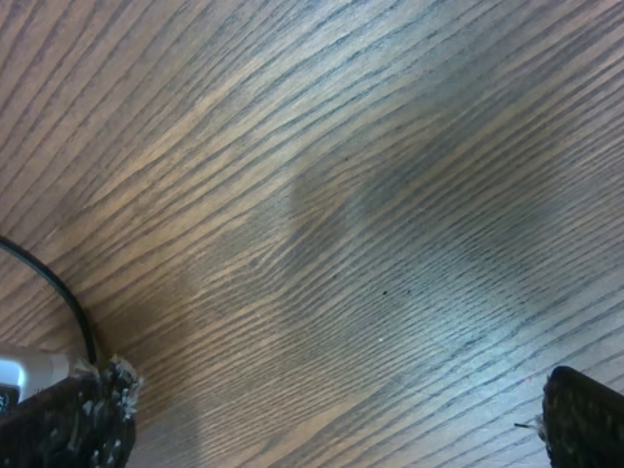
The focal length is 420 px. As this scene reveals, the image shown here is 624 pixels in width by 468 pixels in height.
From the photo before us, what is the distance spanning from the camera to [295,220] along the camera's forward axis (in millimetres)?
200

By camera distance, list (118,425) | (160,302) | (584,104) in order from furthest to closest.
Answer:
(160,302) → (584,104) → (118,425)

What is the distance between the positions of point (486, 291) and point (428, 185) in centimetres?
5.7

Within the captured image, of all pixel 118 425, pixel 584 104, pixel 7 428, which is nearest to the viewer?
pixel 7 428

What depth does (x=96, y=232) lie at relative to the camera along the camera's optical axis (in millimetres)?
228

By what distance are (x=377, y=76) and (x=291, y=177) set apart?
0.058 metres

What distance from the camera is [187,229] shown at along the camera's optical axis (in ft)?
0.704

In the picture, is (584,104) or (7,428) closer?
(7,428)

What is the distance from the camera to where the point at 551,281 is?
0.592 ft

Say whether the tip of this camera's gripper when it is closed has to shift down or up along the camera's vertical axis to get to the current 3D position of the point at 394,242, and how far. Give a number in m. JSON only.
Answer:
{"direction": "up", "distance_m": 0.031}

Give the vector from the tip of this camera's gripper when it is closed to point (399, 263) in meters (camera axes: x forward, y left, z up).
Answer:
(0.100, -0.034, 0.021)

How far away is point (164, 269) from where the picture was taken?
22.5 centimetres

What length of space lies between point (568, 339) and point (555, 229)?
0.055 metres

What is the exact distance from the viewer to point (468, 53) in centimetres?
16.1

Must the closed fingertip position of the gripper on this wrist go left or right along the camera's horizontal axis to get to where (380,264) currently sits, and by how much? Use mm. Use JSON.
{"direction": "right", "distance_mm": 26}

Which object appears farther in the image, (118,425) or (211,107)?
(211,107)

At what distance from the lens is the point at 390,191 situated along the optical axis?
0.185 metres

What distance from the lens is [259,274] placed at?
0.700ft

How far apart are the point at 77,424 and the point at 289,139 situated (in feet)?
0.453

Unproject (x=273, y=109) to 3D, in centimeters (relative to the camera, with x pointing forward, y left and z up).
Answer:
(18.6, 1.6, 5.4)

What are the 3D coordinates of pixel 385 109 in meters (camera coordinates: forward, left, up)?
(0.175, -0.031, 0.052)

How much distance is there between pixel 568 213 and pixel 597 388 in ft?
0.376

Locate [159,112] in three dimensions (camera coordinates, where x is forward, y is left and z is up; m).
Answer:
(0.199, 0.070, 0.056)

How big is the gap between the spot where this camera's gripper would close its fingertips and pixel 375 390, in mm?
136

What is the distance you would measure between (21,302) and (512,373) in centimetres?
27.3

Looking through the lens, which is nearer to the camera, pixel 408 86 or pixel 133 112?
pixel 408 86

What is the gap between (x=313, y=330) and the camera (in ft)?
0.710
